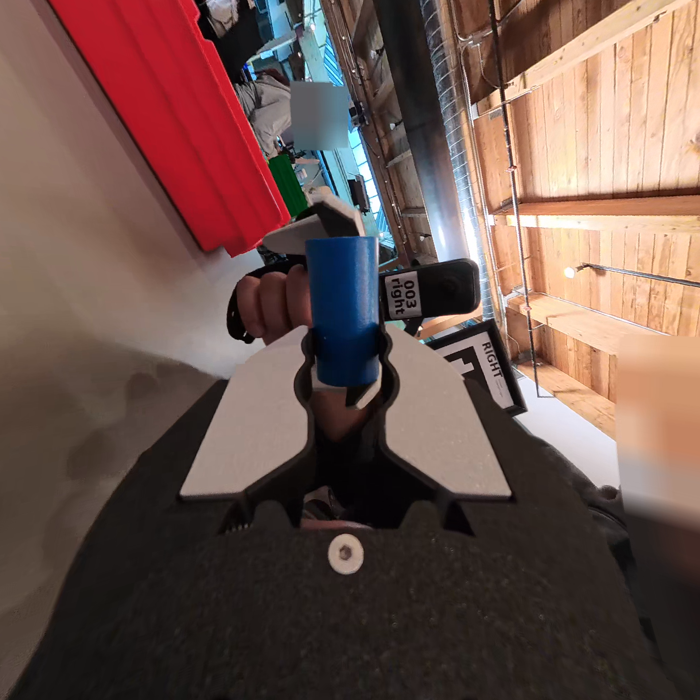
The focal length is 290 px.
Depth of point [667, 131] from the viewer? (in meters) Maybe 2.14 meters.
please estimate depth for point [638, 126]
(in meters) The camera is 2.29 meters from point [638, 126].
Not the pixel distance, the real one: how far is point [156, 26] from point [477, 228]? (in meters) About 4.07 meters, straight-line.
Identify the one closer to the camera: point [477, 228] or point [274, 254]. The closer one is point [274, 254].
What distance separates point [66, 212] from the camera? (in meters) Roughly 0.18 meters.
